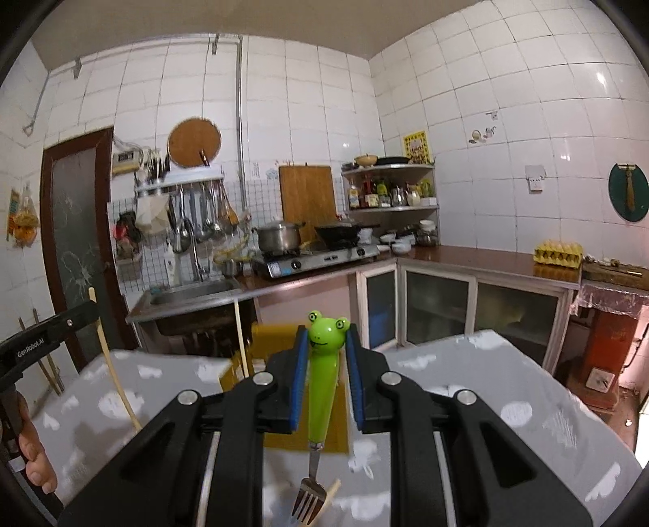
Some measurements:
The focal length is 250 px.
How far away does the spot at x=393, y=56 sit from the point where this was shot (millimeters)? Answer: Around 1674 mm.
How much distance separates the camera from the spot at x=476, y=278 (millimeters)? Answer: Around 1068 mm.
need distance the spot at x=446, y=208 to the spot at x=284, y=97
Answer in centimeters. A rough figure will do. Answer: Around 153 cm.
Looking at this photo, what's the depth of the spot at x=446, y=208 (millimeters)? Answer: Around 1729 mm.
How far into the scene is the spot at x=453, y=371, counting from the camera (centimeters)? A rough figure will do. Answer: Around 39 cm.
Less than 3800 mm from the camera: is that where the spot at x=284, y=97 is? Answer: Yes.
